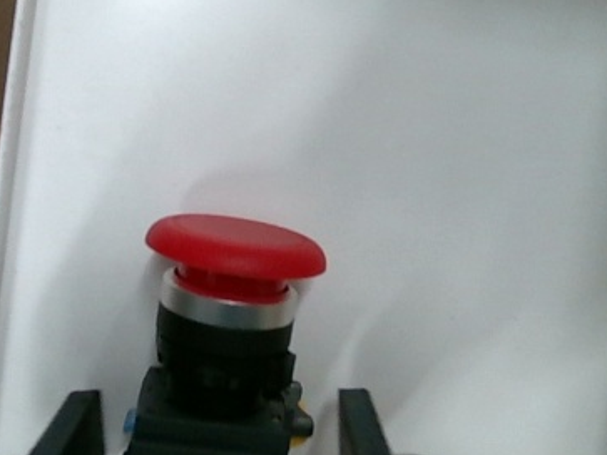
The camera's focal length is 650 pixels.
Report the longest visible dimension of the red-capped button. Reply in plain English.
It measures roughly 38 mm.

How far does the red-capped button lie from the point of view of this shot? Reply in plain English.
Depth: 138 mm.

